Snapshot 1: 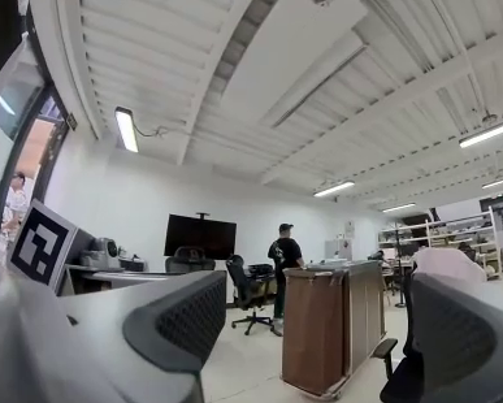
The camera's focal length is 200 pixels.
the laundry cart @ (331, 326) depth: 1.2 meters
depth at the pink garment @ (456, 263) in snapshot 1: 0.7 meters
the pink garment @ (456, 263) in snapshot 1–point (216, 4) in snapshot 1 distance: 2.5 meters
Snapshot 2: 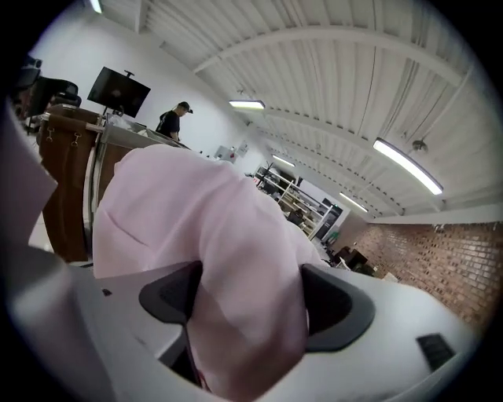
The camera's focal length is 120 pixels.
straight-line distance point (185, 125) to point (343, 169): 4.7 meters
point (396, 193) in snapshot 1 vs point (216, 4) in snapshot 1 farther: point (396, 193) in snapshot 1
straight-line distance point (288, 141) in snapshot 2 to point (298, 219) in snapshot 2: 2.7 meters
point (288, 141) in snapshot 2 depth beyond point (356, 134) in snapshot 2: 2.3 meters
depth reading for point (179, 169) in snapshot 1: 4.1 meters
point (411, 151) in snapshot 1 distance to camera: 2.6 meters
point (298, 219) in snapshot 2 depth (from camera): 3.7 meters
